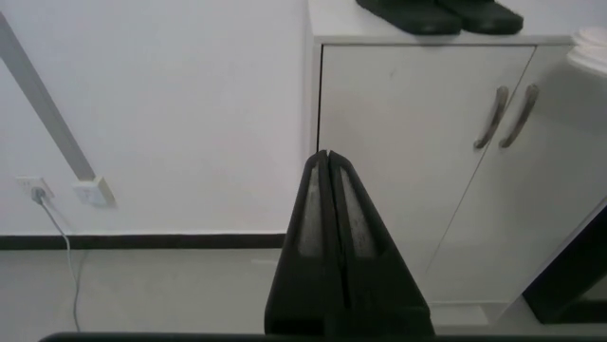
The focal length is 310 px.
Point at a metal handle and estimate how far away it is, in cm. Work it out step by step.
Position in the image: (532, 94)
Edges: (505, 147), (536, 85)
Apparent span = √((536 − 505)² + (147 − 85)²) = 69 px
Physical span ≈ 9.0 cm
Distance from the camera = focal length × physical span ÷ apparent span = 310 × 9.0 ÷ 69 = 40.4 cm
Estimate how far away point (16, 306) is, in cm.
88.6
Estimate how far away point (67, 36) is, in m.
0.60
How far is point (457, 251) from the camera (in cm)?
62.6
